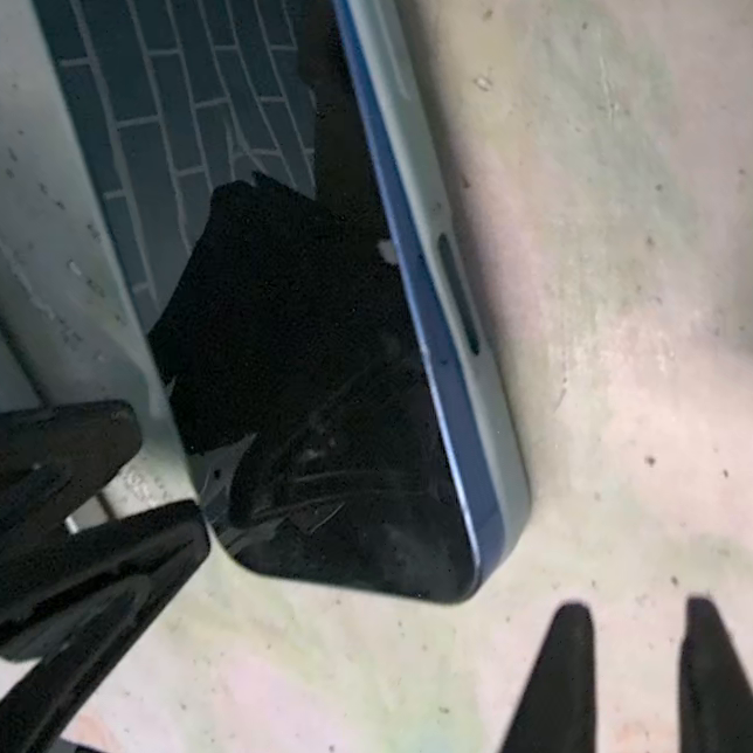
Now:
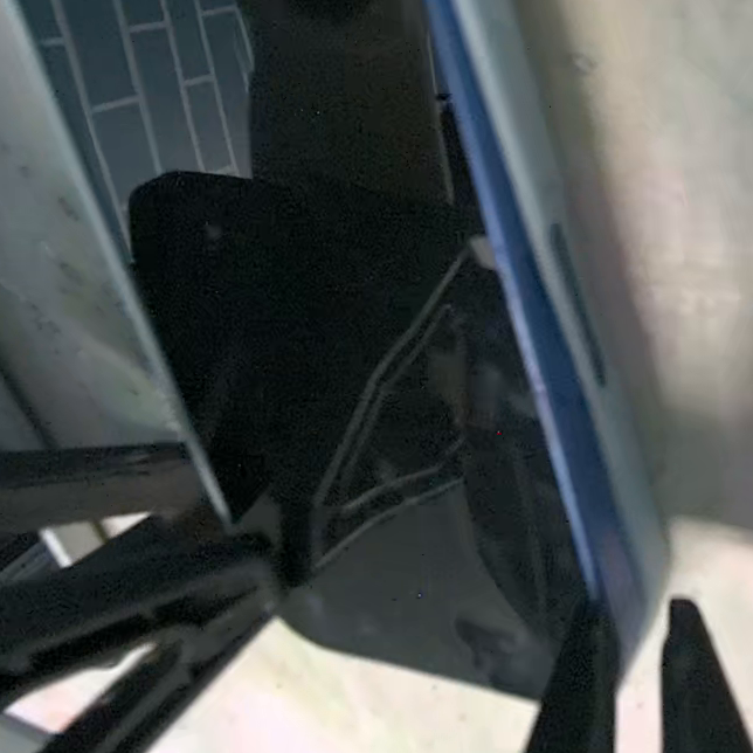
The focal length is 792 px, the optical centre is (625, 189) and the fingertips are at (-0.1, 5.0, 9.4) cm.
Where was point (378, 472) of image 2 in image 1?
[313, 430]
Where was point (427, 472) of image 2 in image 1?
[356, 427]
